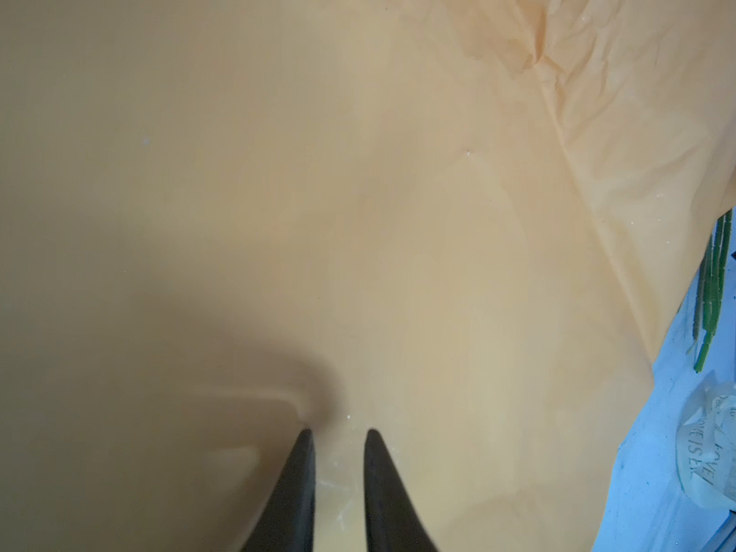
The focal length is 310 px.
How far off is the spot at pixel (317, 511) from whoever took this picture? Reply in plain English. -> I'd say 100 millimetres.
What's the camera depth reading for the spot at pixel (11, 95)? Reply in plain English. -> 59 millimetres, roughly.
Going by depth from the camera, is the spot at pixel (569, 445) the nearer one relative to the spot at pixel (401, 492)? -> no
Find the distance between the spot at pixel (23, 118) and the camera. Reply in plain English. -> I'd estimate 60 millimetres.
